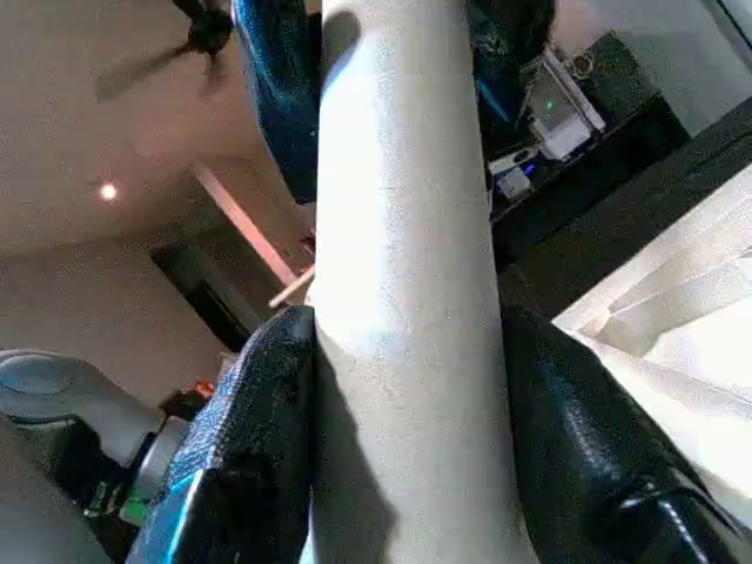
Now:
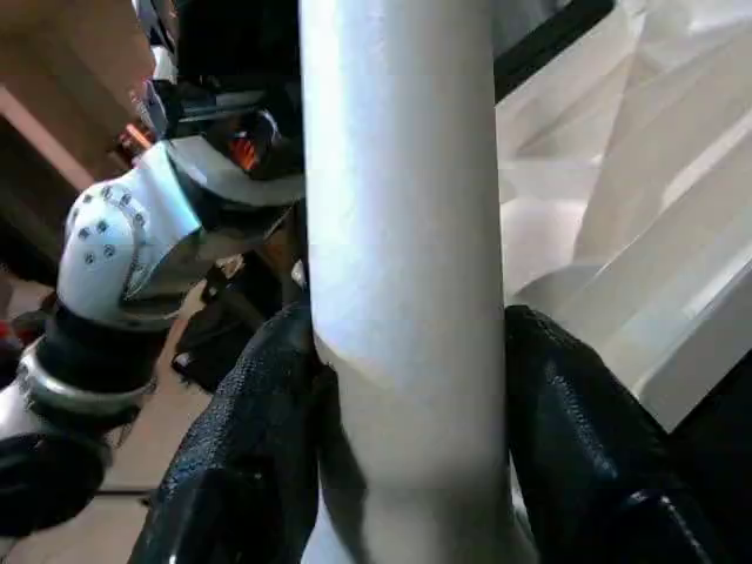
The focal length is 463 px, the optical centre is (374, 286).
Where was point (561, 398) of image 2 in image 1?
on the gripper
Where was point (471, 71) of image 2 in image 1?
moved
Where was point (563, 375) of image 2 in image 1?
on the gripper
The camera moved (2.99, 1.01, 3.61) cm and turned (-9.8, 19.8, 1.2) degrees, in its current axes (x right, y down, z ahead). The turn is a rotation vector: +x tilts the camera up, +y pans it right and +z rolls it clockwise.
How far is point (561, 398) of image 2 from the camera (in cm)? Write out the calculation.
Same point in image 1: it moves with the camera, so can't triangulate
Depth: about 7.4 cm
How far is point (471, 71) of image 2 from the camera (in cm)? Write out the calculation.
Same point in image 1: it moved, so can't triangulate
Depth: about 8.3 cm
